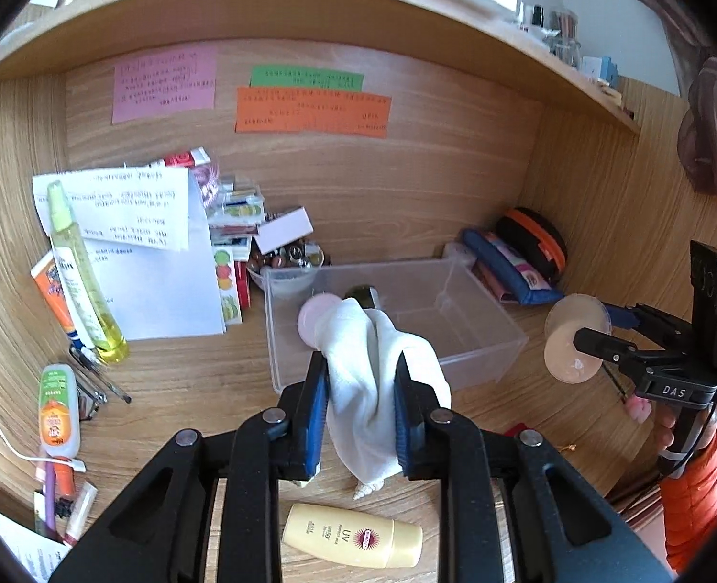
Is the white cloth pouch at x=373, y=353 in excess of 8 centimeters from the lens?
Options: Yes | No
Yes
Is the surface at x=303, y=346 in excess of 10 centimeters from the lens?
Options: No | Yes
Yes
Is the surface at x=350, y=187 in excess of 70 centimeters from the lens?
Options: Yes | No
No
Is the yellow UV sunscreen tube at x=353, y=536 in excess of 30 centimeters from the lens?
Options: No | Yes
No
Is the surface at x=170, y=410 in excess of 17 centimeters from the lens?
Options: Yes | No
Yes
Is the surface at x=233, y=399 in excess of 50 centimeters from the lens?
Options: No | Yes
No
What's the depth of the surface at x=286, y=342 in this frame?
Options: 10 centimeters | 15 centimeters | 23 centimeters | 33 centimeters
33 centimeters
